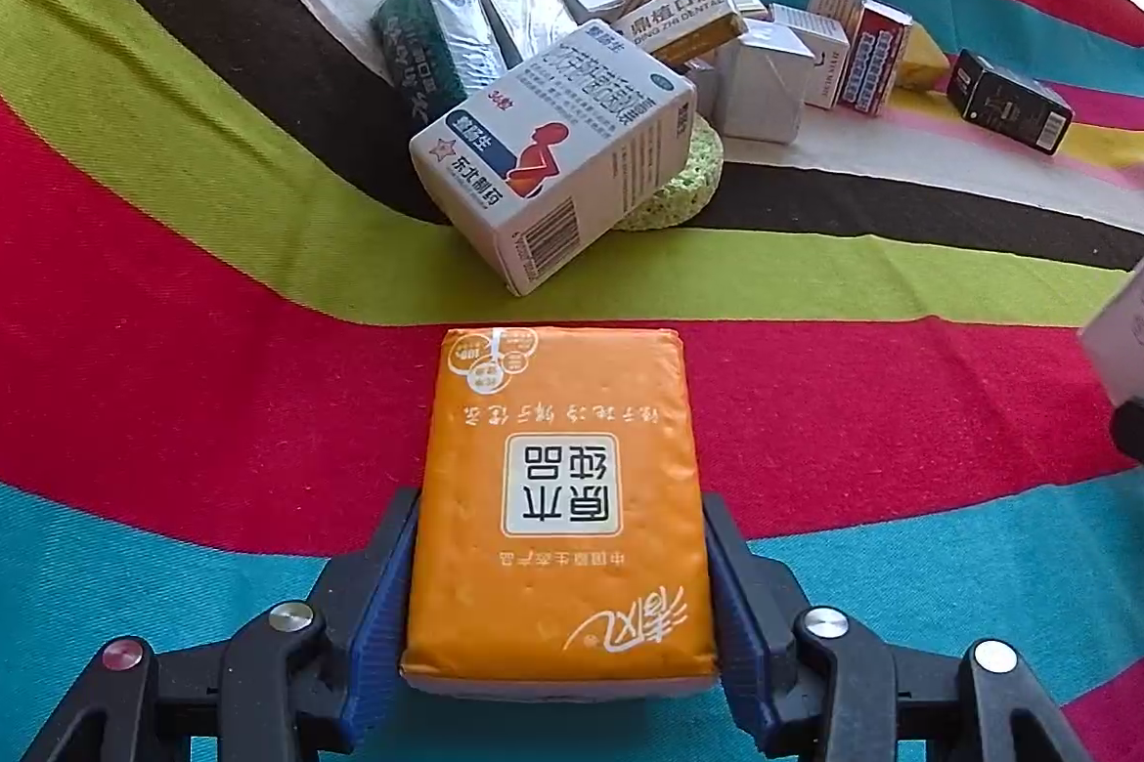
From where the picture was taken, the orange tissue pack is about 96 mm away.
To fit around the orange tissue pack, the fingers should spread 49 mm.
